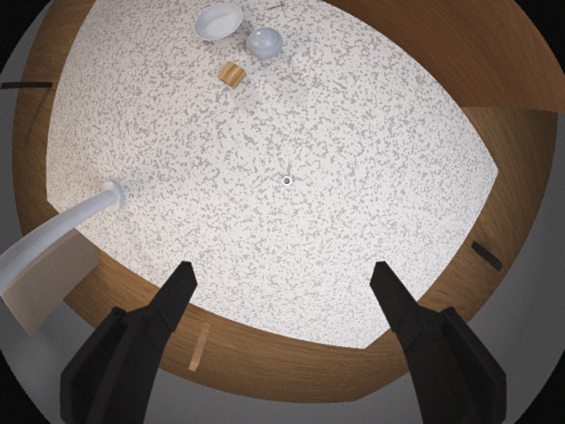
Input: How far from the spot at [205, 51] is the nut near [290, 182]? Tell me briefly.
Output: I'd say 339 mm.
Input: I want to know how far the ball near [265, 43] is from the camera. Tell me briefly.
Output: 240 mm.
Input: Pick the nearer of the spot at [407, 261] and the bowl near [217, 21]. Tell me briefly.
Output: The bowl near [217, 21] is the nearer one.
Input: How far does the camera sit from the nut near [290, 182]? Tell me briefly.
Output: 384 mm.
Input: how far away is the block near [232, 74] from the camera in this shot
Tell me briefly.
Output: 284 mm.
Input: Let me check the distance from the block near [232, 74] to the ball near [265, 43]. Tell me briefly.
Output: Just about 82 mm.
